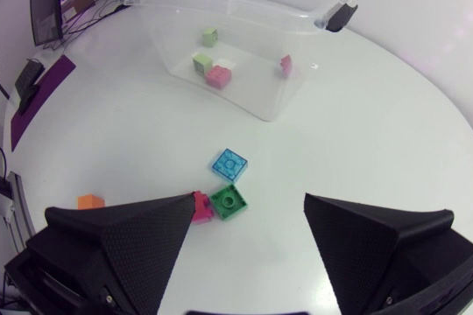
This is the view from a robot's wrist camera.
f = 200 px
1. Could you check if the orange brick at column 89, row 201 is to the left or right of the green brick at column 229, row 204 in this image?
left
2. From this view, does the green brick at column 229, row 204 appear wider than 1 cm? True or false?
true
